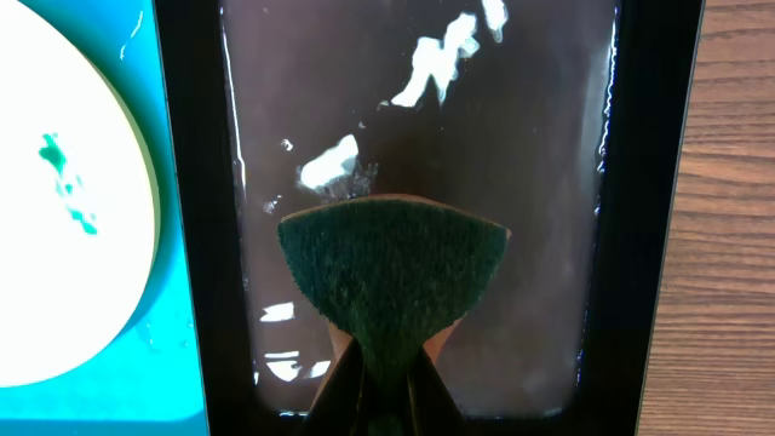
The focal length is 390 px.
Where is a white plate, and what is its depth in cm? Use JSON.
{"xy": [79, 228], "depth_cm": 18.8}
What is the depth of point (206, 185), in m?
0.16
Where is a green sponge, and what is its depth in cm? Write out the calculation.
Pixel: (394, 256)
Endpoints: (339, 204), (454, 319)
Span in the image = √((454 − 339)² + (319 − 204)²) = 163 px
Real span ≈ 3.7 cm
Depth = focal length × real span / span in the image = 390 × 3.7 / 163 = 8.9 cm
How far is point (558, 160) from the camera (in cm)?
18.1
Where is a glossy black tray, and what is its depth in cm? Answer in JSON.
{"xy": [658, 22], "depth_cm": 14.8}
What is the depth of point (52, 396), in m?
0.21
